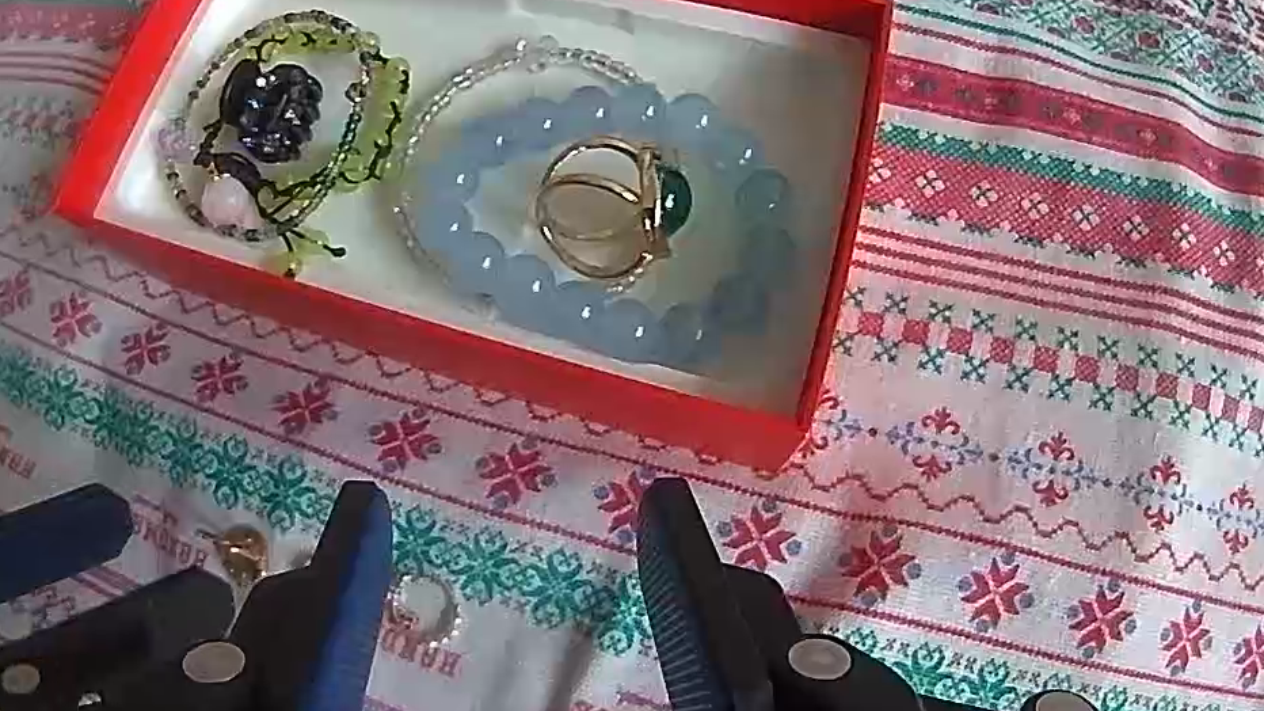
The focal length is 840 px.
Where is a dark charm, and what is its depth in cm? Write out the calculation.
Position in the image: (267, 105)
Opposite edges: (249, 152), (287, 62)
Span in the image = √((287 − 249)² + (152 − 62)²) = 98 px
Physical span ≈ 2.3 cm
Distance = focal length × physical span / span in the image = 840 × 2.3 / 98 = 19.7 cm
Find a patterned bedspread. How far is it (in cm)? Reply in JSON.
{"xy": [1217, 362], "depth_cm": 15.1}
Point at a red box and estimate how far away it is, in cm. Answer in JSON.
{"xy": [855, 12], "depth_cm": 15.7}
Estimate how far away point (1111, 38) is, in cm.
18.8
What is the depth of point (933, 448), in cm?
17.1
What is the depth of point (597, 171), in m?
0.17
